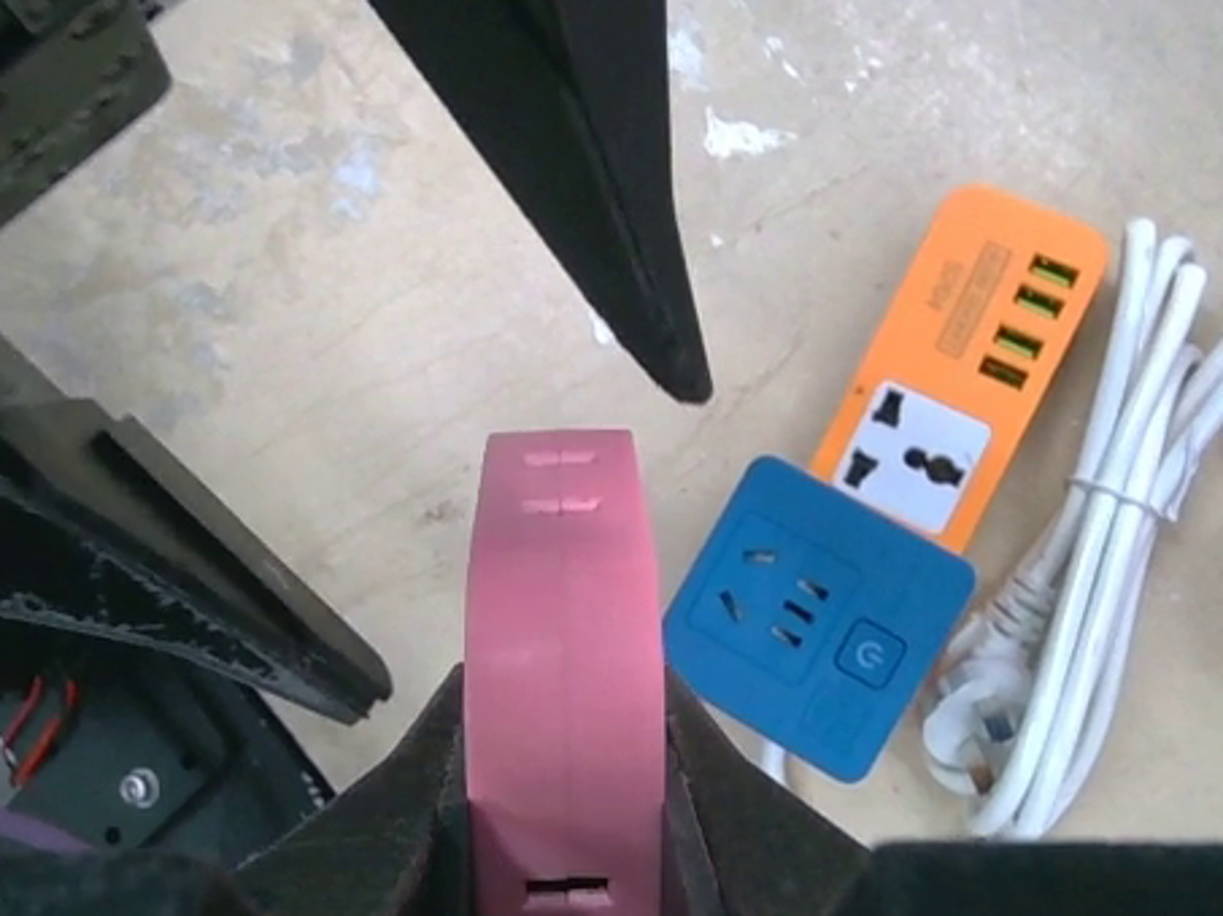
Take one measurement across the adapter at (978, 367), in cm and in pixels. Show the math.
Actual size ≈ 4.8 cm
Edges: (883, 319), (1040, 398)
Size in pixels = √((1040 - 883)² + (398 - 319)²) = 176 px
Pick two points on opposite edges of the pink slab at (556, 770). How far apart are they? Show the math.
Actual size ≈ 1.6 cm
Edges: (468, 770), (662, 770)
Size in pixels = 662 - 468 = 194 px
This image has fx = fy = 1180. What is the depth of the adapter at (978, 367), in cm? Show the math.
Depth = focal length · actual size / size in pixels = 1180 · 4.8 / 176 = 32.2 cm
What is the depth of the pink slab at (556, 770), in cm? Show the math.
Depth = focal length · actual size / size in pixels = 1180 · 1.6 / 194 = 9.7 cm
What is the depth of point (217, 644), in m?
0.139
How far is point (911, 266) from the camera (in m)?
0.335
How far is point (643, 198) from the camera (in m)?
0.136
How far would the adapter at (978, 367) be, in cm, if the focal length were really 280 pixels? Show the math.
Depth = focal length · actual size / size in pixels = 280 · 4.8 / 176 = 7.6 cm
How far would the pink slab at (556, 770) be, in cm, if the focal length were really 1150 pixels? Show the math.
Depth = focal length · actual size / size in pixels = 1150 · 1.6 / 194 = 9.5 cm
